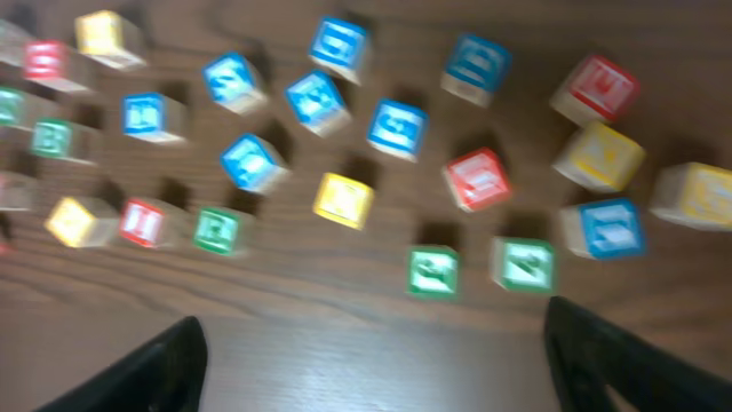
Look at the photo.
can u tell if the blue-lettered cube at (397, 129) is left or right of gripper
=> Looks like right.
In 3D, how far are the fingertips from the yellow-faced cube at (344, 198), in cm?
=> Distance is 16 centimetres.
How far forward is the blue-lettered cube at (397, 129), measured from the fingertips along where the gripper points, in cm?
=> That'd be 17 centimetres.
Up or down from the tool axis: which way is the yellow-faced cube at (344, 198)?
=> It's down in the gripper's frame.
